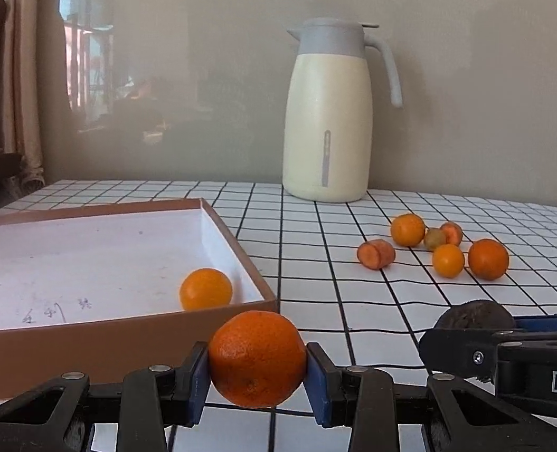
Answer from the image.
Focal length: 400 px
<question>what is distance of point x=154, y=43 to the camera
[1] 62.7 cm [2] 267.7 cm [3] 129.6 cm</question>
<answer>[1]</answer>
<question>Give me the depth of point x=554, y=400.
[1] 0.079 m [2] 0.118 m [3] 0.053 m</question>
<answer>[1]</answer>
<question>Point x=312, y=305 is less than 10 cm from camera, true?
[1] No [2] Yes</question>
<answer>[1]</answer>
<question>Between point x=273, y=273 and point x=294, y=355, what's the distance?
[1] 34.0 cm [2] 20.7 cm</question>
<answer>[2]</answer>
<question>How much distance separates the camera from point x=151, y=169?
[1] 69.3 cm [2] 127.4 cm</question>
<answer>[1]</answer>
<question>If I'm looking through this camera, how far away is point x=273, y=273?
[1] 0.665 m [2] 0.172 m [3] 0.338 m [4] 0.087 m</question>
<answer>[3]</answer>
